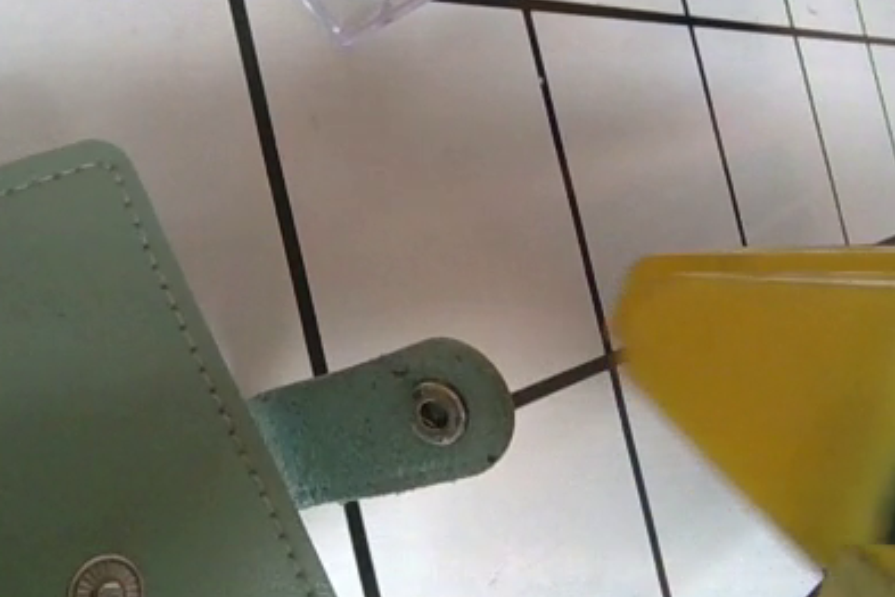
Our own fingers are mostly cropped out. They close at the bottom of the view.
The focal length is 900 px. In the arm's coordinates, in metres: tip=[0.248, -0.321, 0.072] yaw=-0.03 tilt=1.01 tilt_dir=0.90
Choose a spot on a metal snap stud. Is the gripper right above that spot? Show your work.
Metal snap stud: at (105, 593)
Where the gripper would land: (268, 578)
Gap right in the picture ≈ -0.017 m
Gap up in the picture ≈ -0.002 m
Picture right, in the arm's axes = (cos(yaw), sin(yaw)) = (cos(-0.03), sin(-0.03)) = (1.000, -0.030)
Picture up, in the arm's axes = (-sin(yaw), cos(yaw)) = (0.030, 1.000)
Move = gap right * picture right + gap up * picture up = -0.017 * (1.000, -0.030) + (-0.002) * (0.030, 1.000) = (-0.017, -0.001) m
Goal = tip + move = (0.248, -0.321) + (-0.017, -0.001) = (0.231, -0.322) m
Distance to move = sqrt((-0.017)^2 + (-0.001)^2) = 0.017 m
Lined up (within 0.02 m)? 0.017 < 0.02, so yes
